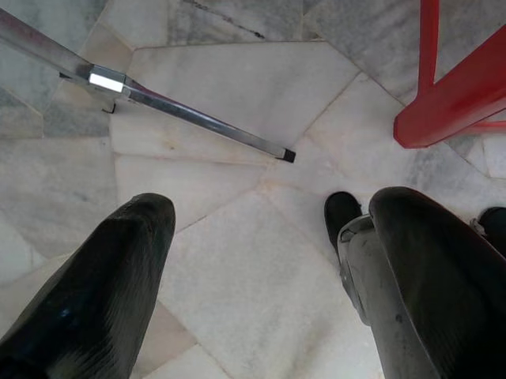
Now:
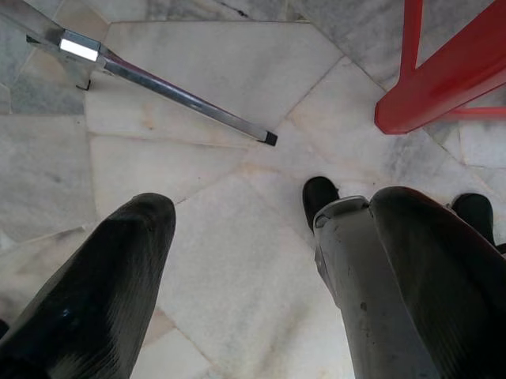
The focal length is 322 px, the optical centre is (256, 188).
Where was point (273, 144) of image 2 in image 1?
[292, 161]
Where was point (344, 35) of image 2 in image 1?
[360, 51]
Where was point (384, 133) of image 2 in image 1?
[404, 147]
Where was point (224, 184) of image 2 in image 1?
[244, 201]
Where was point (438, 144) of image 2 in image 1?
[461, 157]
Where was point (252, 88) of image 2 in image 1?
[270, 106]
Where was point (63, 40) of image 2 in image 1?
[92, 74]
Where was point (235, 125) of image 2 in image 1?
[253, 145]
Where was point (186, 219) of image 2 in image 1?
[207, 235]
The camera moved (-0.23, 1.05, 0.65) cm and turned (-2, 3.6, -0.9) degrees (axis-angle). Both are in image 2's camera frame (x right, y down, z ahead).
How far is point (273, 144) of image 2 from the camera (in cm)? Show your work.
Same point in image 1: (292, 161)
Lens distortion: small
With the camera's turn undone = (292, 161) rotated by (2, -3.6, 0.9) degrees = (272, 150)
Shift in y = 150 − 144 = 6 px, too small to triangulate
Depth by eye ≈ 63.0 cm
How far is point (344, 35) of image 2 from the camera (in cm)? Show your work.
Same point in image 1: (360, 51)
Lens distortion: small
With the camera's turn undone = (360, 51) rotated by (2, -3.6, 0.9) degrees = (342, 42)
Shift in y = 42 − 35 = 7 px, too small to triangulate
Depth by eye ≈ 61.5 cm
